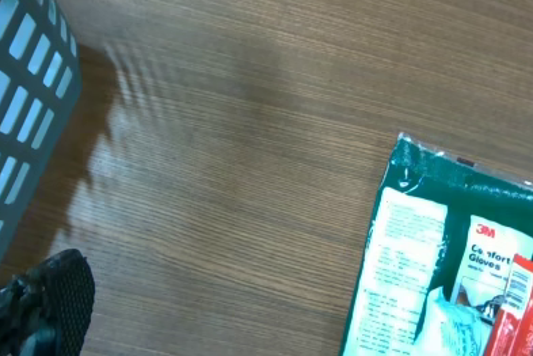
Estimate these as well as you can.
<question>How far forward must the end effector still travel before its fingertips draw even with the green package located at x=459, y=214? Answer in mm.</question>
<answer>203 millimetres from the fingertips.</answer>
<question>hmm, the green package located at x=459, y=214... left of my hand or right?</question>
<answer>Going by the photo, right.</answer>
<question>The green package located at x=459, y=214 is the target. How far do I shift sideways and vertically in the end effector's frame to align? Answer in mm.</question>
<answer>You'd move 106 millimetres right and 145 millimetres down.</answer>
